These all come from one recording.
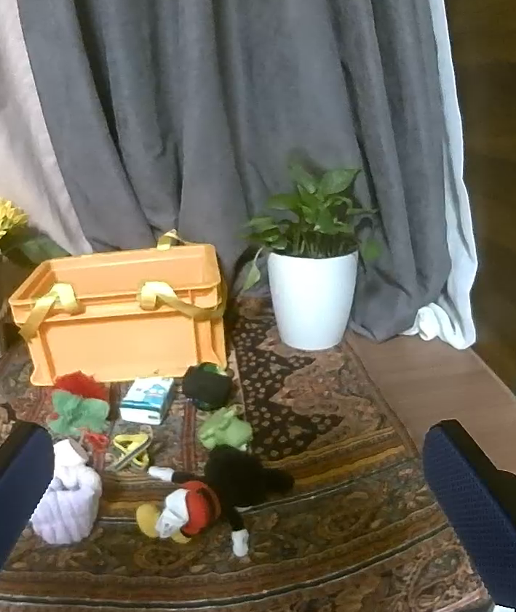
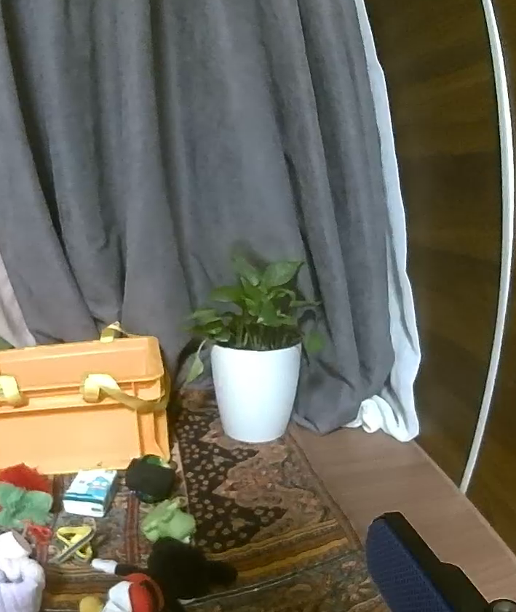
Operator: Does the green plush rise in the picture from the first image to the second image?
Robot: no
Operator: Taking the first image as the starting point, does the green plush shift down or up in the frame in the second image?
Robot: down
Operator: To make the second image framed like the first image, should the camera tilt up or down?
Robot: down
